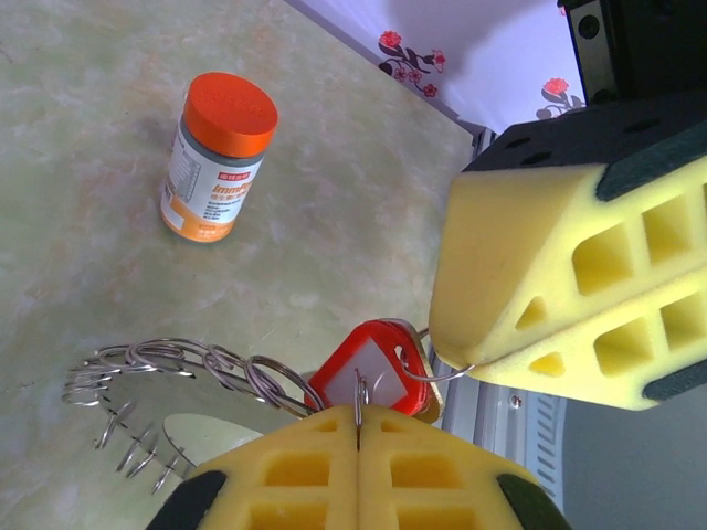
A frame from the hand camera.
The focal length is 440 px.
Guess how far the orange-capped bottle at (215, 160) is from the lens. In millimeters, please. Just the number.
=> 249
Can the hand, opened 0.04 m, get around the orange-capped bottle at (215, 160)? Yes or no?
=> No
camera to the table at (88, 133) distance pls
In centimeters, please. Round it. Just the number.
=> 32
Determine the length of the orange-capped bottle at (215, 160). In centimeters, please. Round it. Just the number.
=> 11
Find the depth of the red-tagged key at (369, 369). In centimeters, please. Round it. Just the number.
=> 9
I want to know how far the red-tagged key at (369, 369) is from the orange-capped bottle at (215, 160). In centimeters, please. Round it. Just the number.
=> 19
